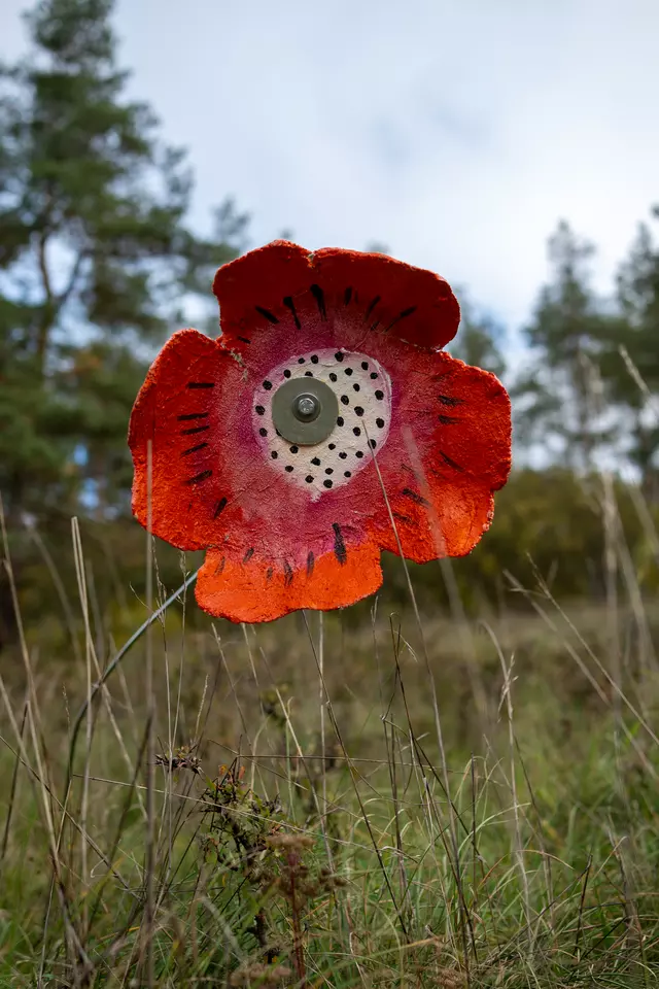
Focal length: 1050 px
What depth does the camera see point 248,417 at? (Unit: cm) ~55.8 cm.
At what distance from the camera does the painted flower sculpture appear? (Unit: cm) ~55.0 cm.
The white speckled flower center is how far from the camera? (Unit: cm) ~55.5 cm.
